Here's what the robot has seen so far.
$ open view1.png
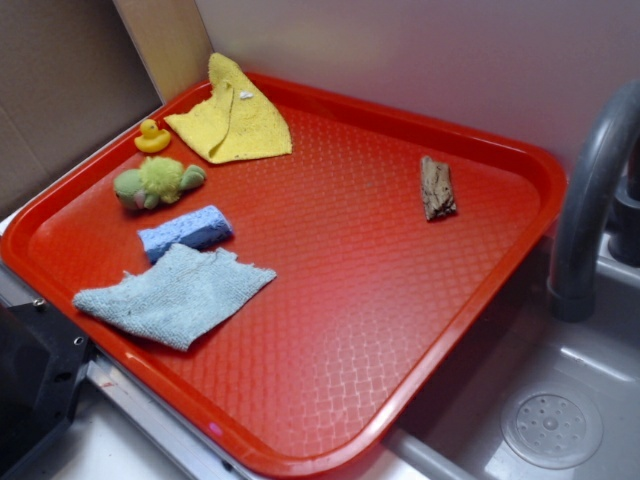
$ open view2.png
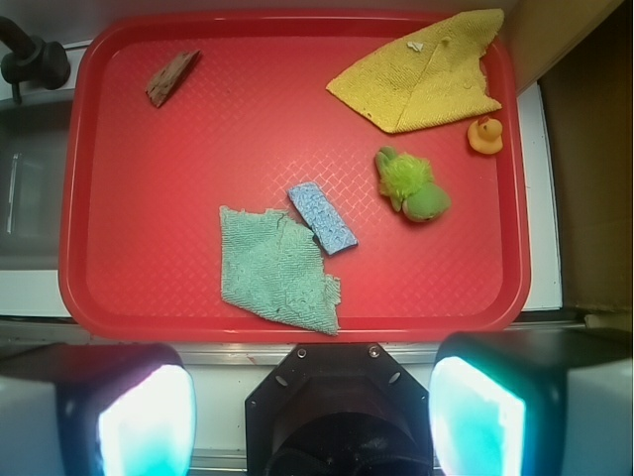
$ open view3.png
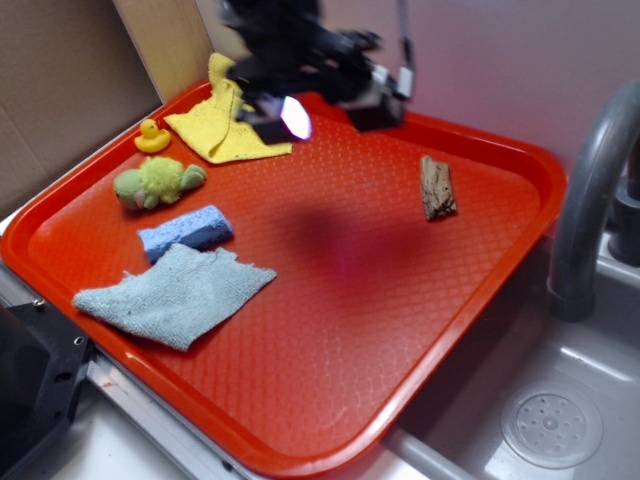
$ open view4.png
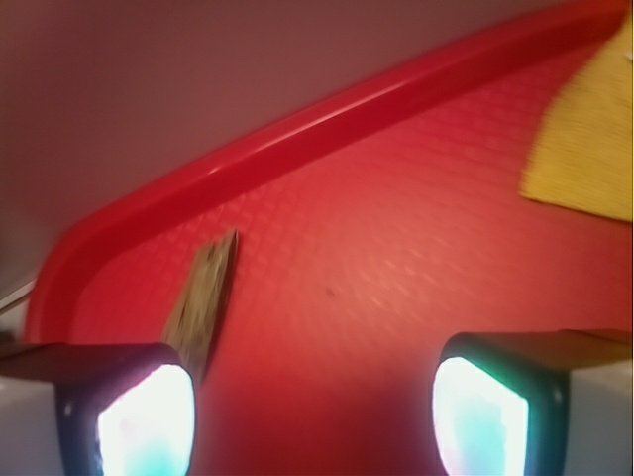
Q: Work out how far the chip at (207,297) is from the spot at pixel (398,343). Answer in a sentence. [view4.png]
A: It comes to 9.3 cm.
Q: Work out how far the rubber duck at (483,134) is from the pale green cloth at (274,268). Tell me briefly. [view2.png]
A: Around 23.5 cm, point to point.
